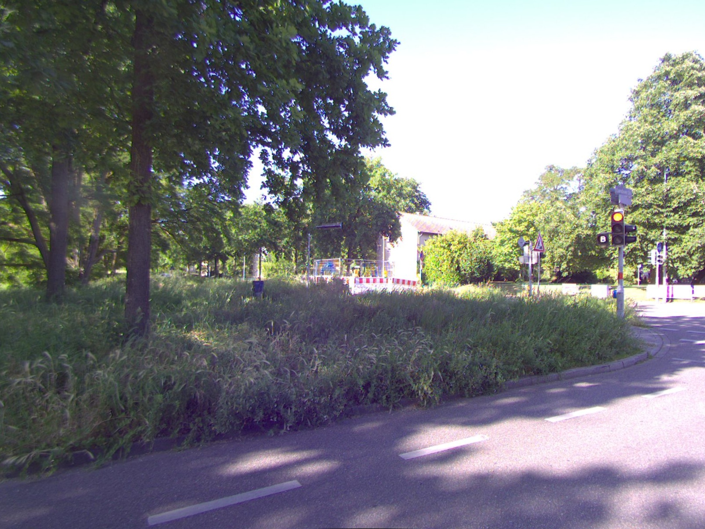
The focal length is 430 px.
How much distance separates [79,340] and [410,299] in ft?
18.6

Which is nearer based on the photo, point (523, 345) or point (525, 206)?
point (523, 345)

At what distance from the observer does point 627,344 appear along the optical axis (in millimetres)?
8396

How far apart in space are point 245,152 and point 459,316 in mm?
4653

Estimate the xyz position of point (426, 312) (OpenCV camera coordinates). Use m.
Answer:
(1.42, 0.88, 8.25)

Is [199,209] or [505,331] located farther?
[199,209]

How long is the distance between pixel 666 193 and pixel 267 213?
97.2 ft

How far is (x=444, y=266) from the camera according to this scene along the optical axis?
46.4m

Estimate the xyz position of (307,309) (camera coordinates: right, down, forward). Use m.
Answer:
(-0.81, 0.78, 7.87)

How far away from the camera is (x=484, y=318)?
25.3 ft

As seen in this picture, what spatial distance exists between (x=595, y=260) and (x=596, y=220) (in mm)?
3250

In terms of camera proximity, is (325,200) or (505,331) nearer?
(505,331)

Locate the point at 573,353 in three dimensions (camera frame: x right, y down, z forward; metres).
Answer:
(3.72, 1.43, 7.13)

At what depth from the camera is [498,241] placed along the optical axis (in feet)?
138

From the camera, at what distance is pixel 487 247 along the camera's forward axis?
149 feet

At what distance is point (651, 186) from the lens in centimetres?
2768

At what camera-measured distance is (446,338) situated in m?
6.12

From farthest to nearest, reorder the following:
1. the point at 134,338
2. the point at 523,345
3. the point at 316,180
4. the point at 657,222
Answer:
the point at 657,222
the point at 316,180
the point at 523,345
the point at 134,338

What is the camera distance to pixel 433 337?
258 inches

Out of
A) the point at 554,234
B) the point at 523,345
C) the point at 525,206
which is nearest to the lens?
the point at 523,345

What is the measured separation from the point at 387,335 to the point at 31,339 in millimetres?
4267

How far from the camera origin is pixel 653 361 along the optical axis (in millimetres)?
7530

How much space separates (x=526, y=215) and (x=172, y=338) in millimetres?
39303
